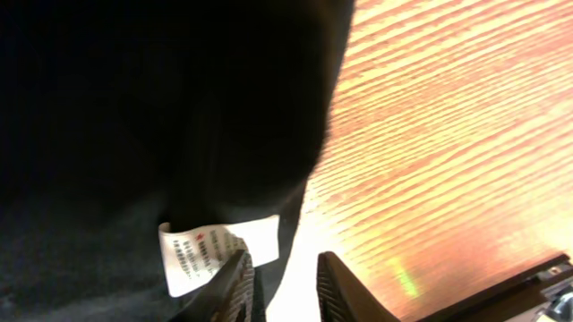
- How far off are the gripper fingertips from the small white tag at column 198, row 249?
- approximately 4.1 cm
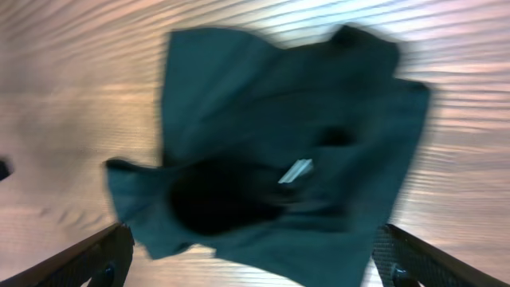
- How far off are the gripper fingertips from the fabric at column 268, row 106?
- approximately 15.1 cm
